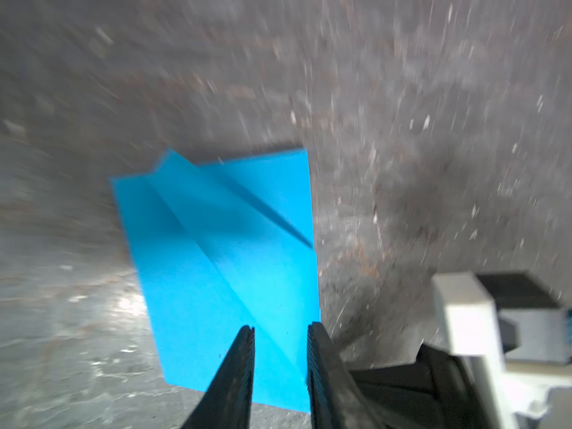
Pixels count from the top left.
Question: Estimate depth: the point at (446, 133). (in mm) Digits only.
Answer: 191

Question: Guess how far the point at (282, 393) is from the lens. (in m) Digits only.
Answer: 0.174

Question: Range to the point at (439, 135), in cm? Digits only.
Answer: 18.8

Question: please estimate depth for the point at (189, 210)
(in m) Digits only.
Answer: 0.118

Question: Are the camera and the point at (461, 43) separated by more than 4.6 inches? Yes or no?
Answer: yes

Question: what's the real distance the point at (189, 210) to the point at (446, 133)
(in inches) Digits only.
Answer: 7.8

